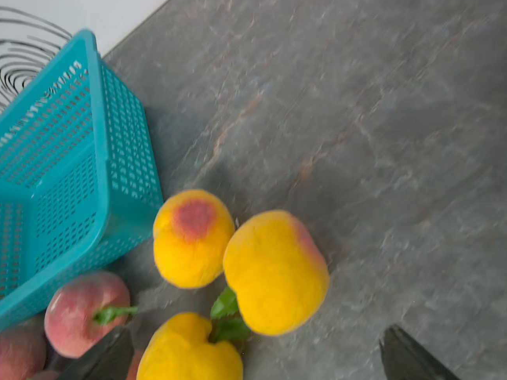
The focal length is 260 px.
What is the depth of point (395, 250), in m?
0.199
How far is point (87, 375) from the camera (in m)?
0.067
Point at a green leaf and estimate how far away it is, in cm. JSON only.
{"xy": [107, 314], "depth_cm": 26.5}
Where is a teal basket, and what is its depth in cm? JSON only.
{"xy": [50, 201], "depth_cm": 43.8}
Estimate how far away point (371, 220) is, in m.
0.213
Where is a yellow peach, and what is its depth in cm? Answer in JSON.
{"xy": [193, 224], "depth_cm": 21.3}
